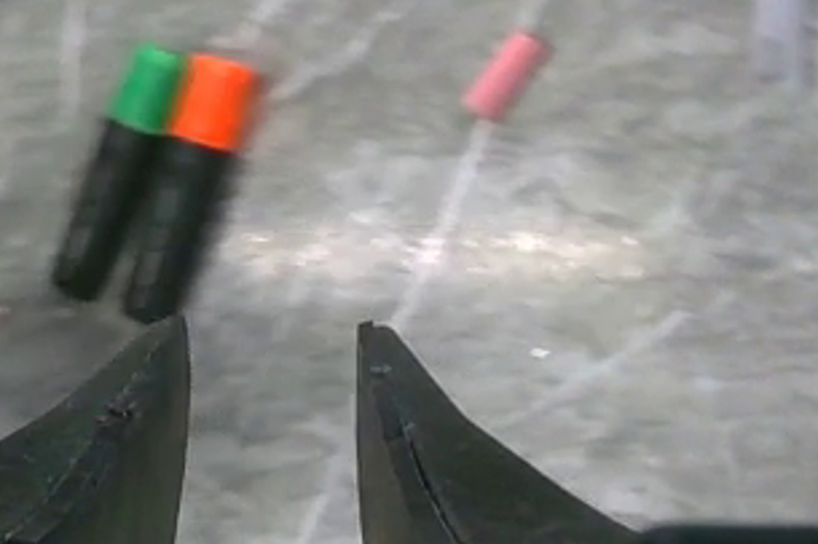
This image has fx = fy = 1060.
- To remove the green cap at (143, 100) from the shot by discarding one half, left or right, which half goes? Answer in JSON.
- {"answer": "left"}
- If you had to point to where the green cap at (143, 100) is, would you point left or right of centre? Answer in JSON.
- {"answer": "left"}
